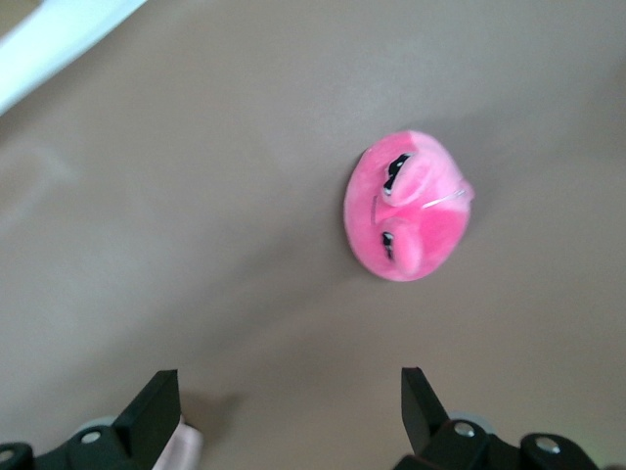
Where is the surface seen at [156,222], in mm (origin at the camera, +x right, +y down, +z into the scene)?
(-240, -21, 572)

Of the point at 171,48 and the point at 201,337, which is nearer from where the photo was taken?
the point at 171,48

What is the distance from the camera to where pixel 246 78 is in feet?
1.715

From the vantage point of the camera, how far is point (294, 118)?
0.532 metres

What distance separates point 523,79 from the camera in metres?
0.506

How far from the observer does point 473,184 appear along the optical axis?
0.541 meters

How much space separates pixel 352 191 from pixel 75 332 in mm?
510

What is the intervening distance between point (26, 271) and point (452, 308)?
0.674 metres

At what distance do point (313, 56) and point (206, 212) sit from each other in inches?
10.59

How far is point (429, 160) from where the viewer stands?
0.378 meters

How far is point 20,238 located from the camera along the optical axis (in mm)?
585

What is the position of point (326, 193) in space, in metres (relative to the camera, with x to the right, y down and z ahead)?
(0.016, -0.063, 0.554)

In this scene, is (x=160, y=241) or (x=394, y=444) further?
(x=394, y=444)

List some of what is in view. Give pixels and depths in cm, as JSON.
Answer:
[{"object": "white strip", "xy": [59, 38], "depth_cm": 49.8}]

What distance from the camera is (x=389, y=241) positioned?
0.404m

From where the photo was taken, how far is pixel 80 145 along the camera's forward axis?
0.550 metres

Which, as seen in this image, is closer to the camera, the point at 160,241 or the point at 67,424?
the point at 160,241

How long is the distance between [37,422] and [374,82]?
0.797 meters
